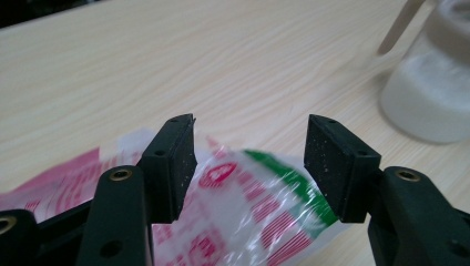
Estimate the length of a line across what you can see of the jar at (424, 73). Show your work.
Physical size: about 9.4 cm
Edge pixels: (424, 23), (424, 140)
Size in the image = 140 - 23 = 117 px
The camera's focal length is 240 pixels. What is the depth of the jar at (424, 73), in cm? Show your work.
Distance from the camera = focal length * physical size / size in the image = 240 * 9.4 / 117 = 19.3 cm
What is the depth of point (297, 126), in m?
0.221
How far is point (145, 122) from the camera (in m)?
0.227
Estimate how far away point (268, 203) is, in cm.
13.4
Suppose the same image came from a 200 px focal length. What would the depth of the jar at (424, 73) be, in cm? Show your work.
Distance from the camera = focal length * physical size / size in the image = 200 * 9.4 / 117 = 16.1 cm
